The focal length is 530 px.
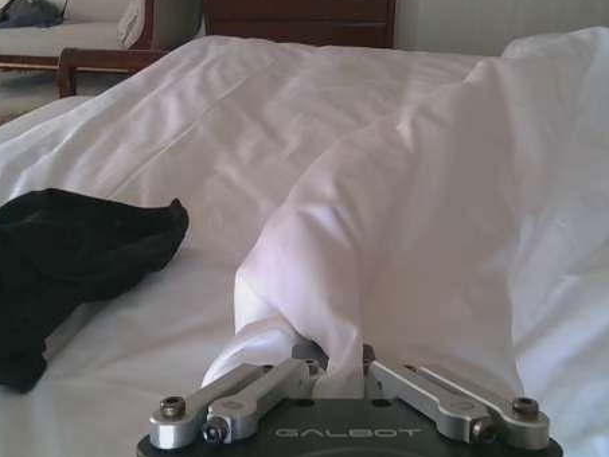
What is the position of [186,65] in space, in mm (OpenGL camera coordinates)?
(-329, 455, -1467)

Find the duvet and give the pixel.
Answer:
[418, 203]

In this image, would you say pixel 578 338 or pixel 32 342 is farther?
pixel 32 342

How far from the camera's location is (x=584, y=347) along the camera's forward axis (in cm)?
40.5

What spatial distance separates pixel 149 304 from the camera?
21.56 inches

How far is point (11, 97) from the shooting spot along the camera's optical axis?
346.6 centimetres

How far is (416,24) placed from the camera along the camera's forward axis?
3403mm

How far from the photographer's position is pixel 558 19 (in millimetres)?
3214

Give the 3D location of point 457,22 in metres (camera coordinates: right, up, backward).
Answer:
(0.975, 1.314, -3.344)

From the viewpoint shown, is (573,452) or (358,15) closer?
(573,452)

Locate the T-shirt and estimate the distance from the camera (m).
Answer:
[30,276], 0.487 m

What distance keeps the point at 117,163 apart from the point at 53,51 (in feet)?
9.328

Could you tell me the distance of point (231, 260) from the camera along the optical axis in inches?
24.07

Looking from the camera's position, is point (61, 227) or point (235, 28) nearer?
point (61, 227)

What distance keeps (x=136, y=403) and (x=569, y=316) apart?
0.363m

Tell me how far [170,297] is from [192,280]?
0.117 ft

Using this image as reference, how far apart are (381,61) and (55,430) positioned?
1299 millimetres

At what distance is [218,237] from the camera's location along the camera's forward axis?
0.662m

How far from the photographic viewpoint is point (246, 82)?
1248 mm
